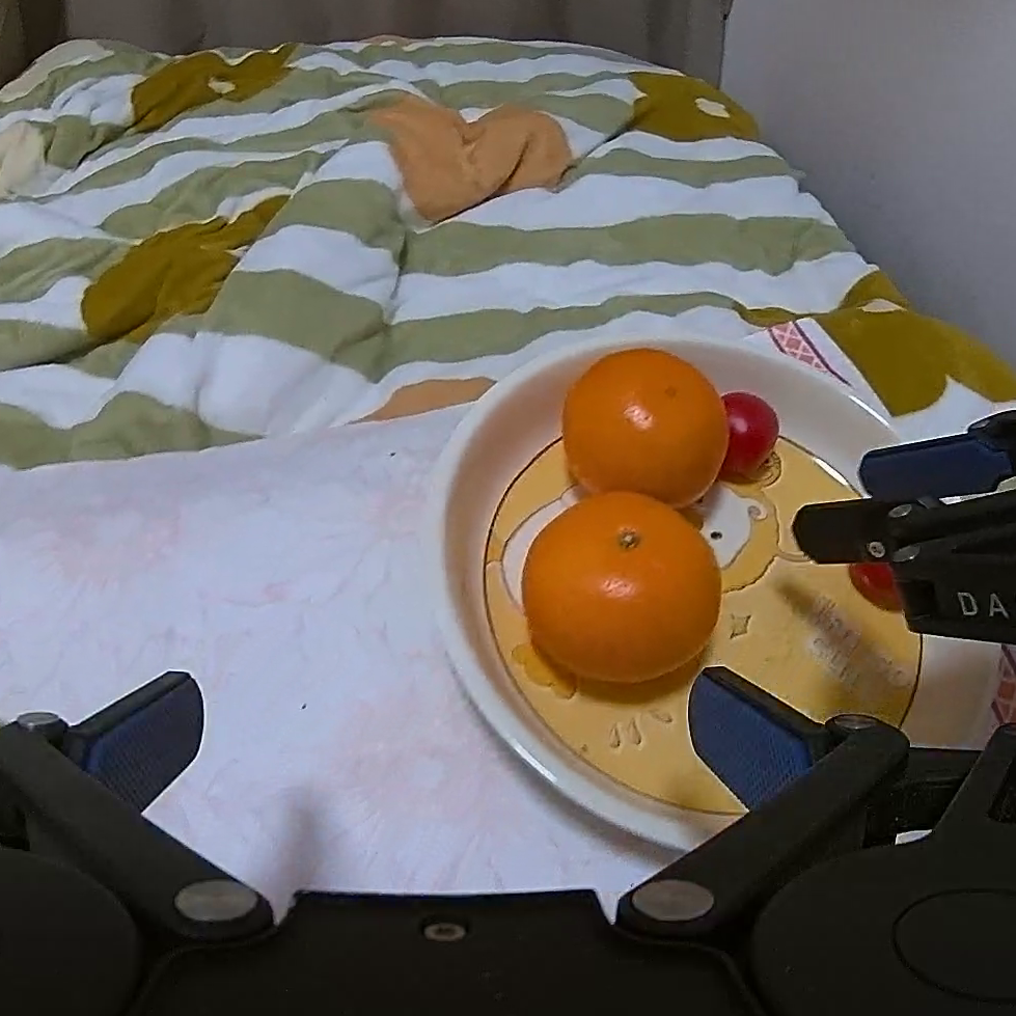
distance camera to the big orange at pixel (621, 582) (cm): 21.0
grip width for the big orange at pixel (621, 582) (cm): 5.8
